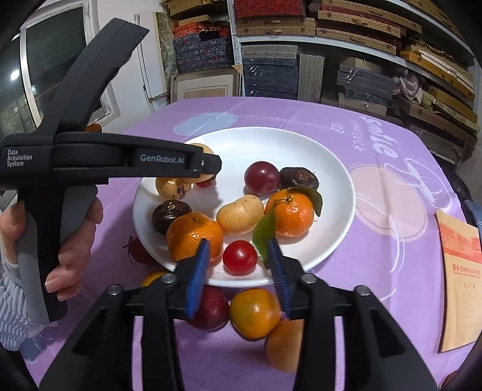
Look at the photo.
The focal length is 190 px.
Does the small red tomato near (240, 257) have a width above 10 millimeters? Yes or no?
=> yes
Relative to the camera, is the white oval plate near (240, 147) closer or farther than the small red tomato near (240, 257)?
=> farther
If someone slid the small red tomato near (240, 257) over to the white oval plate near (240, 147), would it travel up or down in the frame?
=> up
